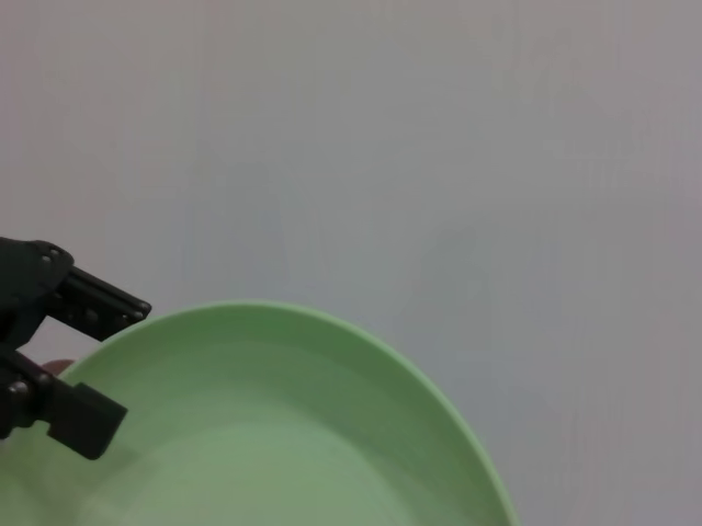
I want to know how far the spot at 455,112 is from the camera.
Answer: About 0.469 m
Verify: the spot at 95,195 has smaller depth from the camera than the spot at 475,143.
Answer: No
In this image, which is closer: the spot at 168,32 or the spot at 461,147?
Answer: The spot at 461,147
How much distance separates the camera from the spot at 508,56?
Answer: About 0.461 m
Checking: how far is the spot at 540,317 from my camera right now?
Answer: About 0.433 m
The spot at 168,32 from the spot at 95,195, distance?
Answer: About 0.148 m
